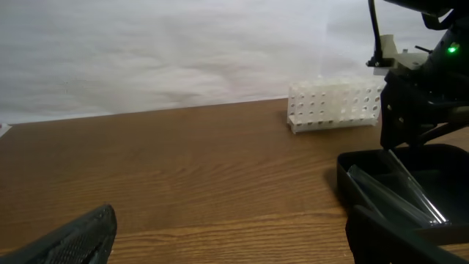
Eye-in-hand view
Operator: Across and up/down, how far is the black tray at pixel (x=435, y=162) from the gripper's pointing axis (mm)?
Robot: It's 297 millimeters right and 125 millimeters down.
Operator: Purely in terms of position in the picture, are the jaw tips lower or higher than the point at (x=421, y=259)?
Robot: The jaw tips are higher in the picture.
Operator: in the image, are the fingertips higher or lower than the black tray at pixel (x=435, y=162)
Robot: The fingertips are lower in the image.
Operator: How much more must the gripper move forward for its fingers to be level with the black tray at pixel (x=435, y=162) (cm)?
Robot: Estimated 24.7 centimeters.
